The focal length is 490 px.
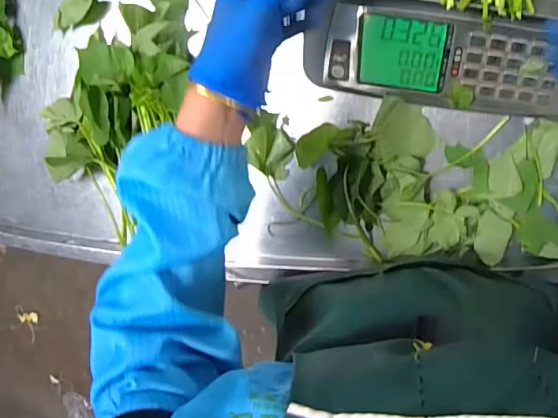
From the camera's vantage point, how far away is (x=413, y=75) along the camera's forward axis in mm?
487

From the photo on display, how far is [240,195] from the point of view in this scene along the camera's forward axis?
1.205ft

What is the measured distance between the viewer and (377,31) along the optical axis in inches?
18.28

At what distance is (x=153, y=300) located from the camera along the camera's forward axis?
1.174ft

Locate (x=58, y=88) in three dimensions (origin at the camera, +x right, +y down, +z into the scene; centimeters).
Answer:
(-33.6, -15.5, 65.0)

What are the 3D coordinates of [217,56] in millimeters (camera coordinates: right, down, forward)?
(-46, -103, 326)

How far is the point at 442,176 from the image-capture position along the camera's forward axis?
0.530 m

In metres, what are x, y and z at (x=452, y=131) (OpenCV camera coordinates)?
(0.196, -0.088, 0.519)

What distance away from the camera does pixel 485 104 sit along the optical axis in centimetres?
48.3

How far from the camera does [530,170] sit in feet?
1.621

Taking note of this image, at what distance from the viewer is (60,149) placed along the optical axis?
63.6 cm

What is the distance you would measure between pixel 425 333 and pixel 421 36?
11.47 inches

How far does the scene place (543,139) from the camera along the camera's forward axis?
48.4 cm
